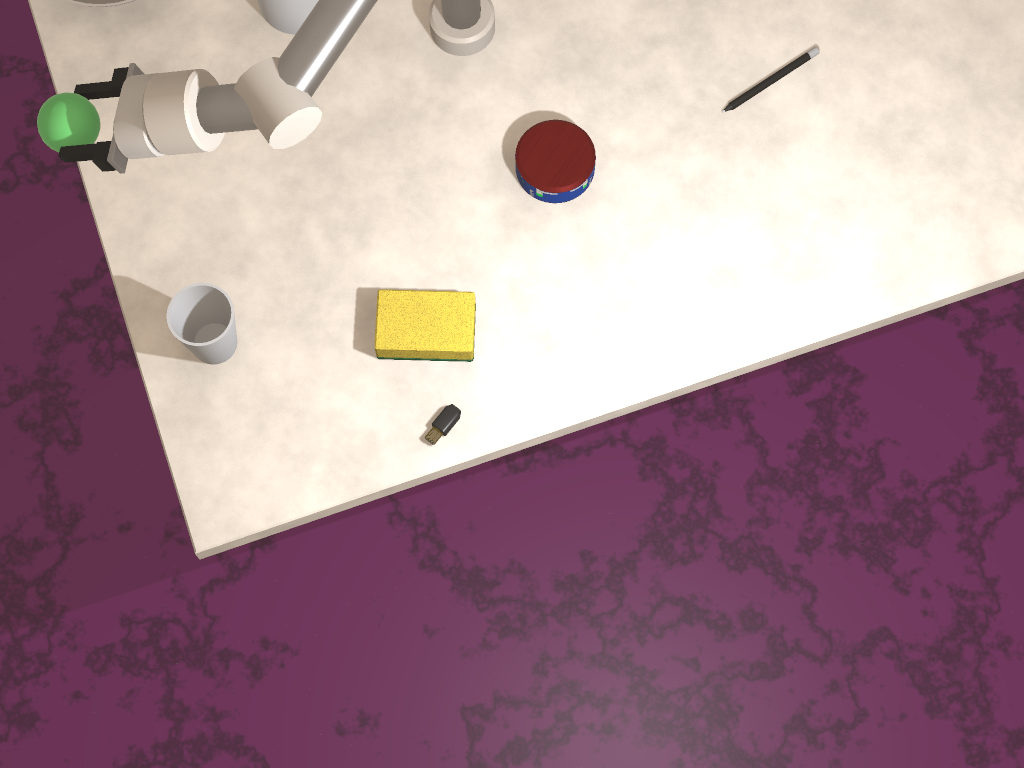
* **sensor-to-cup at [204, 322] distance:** 1.83 meters
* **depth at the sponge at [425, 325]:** 1.80 meters
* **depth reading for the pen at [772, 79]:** 1.92 meters
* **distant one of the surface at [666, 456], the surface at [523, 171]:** the surface at [666, 456]
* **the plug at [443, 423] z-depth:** 1.79 meters
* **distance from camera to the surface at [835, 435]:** 2.61 meters
